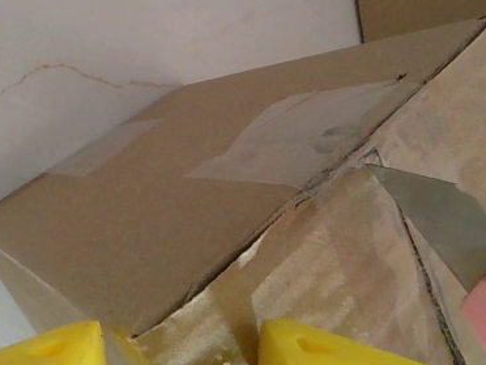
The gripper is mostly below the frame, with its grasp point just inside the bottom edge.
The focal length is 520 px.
tell me up or down in the wrist image to point at the cardboard box located at (227, 209) up
Should the jaws be shifted right to match up with the cardboard box located at (227, 209)? yes
